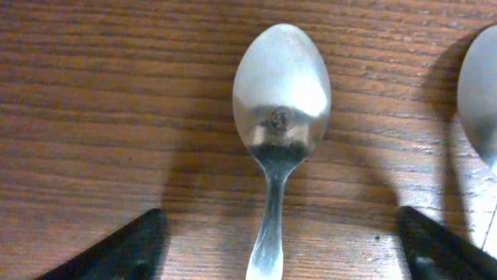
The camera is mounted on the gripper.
Question: Could you work out the full three-part move from my fingertips to the spoon at (x=281, y=83)? I need it in centimeters.
Answer: 0.0cm to the right, 4.6cm up, 0.8cm forward

Question: Compute the x-y correction (gripper frame, no approach) needed to point the gripper at the long metal handle at (x=266, y=259). I need it in centimeters.
Answer: 0.5cm to the left, 1.0cm down

Question: Estimate how far from the lens the long metal handle at (x=266, y=259) is. I need it in centimeters.
Answer: 9.4cm

